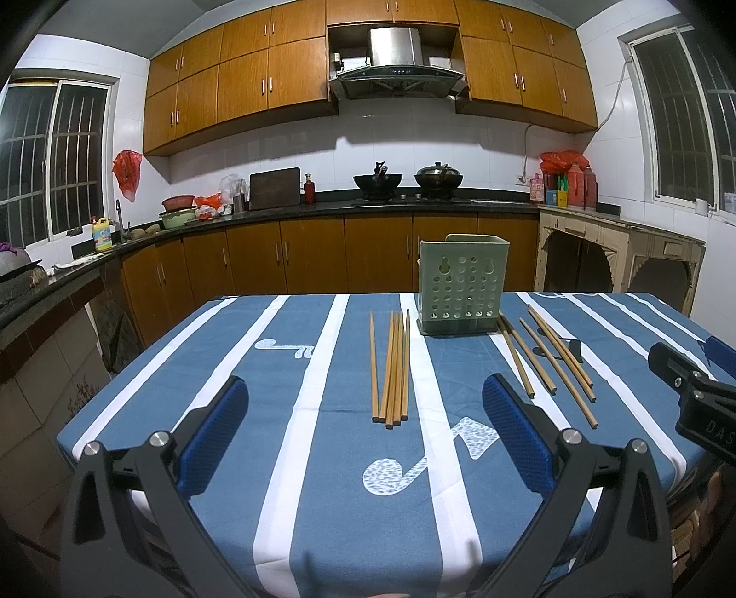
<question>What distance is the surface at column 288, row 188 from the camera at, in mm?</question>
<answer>1981</answer>
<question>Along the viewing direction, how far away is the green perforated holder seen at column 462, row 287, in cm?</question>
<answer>40.0</answer>
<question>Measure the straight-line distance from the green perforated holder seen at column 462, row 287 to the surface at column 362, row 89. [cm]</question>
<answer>184.7</answer>
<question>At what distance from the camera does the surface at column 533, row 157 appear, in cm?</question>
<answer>180.3</answer>
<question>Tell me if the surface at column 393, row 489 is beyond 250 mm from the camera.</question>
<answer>No</answer>
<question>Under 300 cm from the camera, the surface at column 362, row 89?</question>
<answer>Yes</answer>
